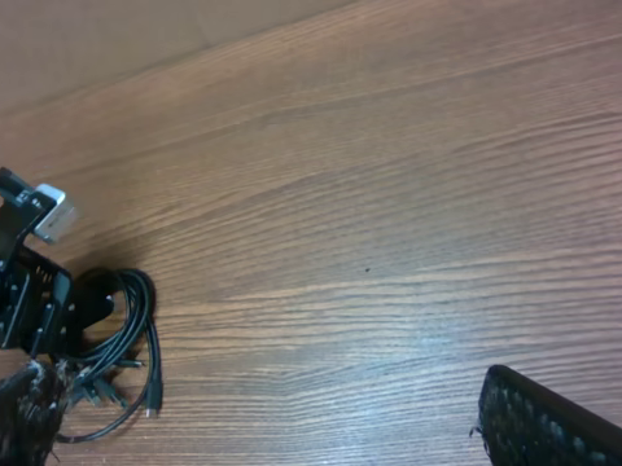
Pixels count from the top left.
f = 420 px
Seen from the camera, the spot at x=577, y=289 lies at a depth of 0.330m.
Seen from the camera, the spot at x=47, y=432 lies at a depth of 0.084m.
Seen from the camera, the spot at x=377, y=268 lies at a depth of 0.374m.
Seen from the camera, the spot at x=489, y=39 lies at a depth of 0.462m.
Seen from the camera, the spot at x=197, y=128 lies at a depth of 0.510m.
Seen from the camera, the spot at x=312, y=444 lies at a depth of 0.322m.
